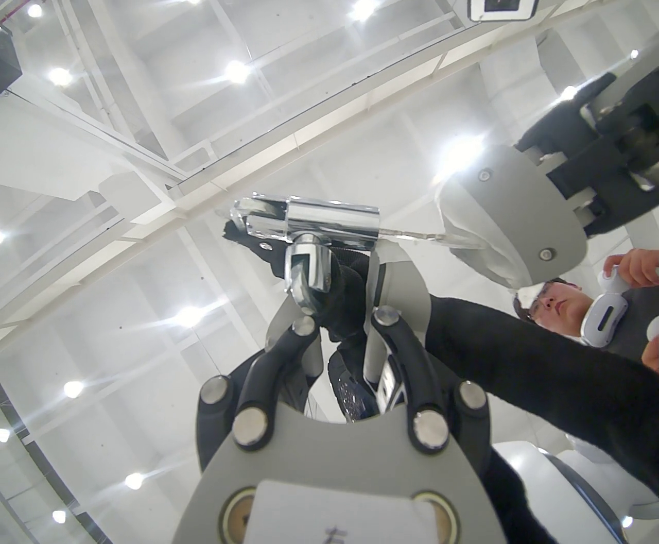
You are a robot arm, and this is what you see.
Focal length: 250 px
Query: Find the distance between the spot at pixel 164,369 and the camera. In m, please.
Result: 3.859 m.
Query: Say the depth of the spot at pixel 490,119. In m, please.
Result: 4.046 m.
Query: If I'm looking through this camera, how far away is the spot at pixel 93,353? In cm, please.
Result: 372.9 cm.
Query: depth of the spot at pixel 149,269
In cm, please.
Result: 403.7 cm.
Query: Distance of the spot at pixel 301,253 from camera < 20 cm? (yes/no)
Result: Yes.
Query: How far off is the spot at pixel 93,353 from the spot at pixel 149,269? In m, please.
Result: 1.628 m.
